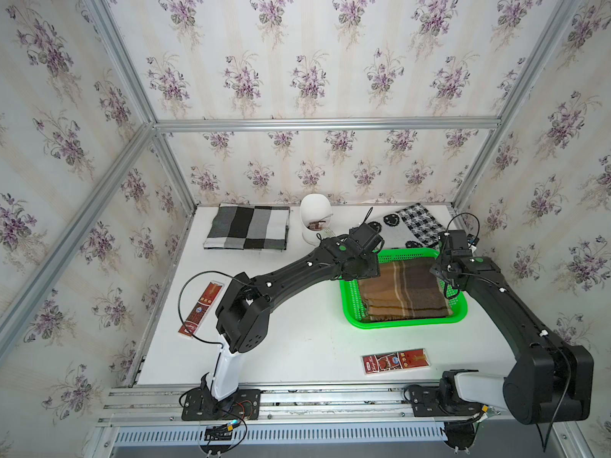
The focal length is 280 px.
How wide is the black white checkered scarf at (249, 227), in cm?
31.0
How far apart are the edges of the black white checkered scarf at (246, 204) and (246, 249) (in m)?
0.222
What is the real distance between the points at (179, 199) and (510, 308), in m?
1.188
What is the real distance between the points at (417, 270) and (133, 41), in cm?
110.1
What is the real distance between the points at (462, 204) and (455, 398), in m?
0.853
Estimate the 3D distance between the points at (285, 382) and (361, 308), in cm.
32.4
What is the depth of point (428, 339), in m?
0.853
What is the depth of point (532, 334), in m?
0.446
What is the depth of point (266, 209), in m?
1.200
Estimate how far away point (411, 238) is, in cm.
106.4
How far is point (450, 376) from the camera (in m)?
0.673
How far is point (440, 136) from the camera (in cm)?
104.2
